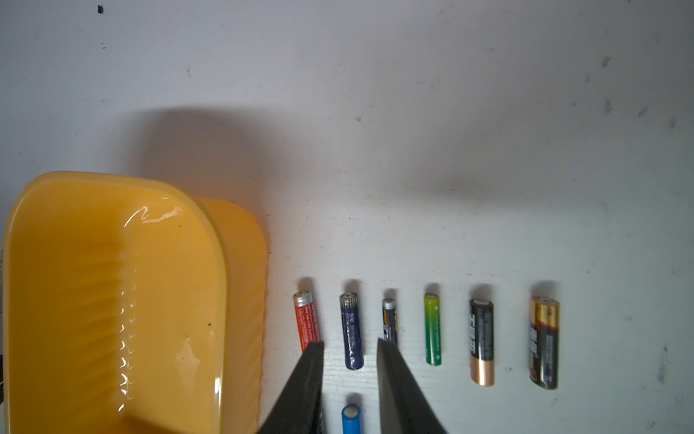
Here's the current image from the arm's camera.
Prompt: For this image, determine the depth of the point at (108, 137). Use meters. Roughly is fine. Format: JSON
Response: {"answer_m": 0.22}

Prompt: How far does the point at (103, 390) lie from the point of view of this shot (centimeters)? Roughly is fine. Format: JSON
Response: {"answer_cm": 21}

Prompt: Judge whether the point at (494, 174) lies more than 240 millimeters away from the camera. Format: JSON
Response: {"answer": false}

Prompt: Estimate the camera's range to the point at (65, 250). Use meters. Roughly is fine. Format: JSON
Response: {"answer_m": 0.18}

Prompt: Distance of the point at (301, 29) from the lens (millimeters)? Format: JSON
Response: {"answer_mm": 180}

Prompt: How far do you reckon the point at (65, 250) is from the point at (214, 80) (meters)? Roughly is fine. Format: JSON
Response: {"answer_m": 0.16}

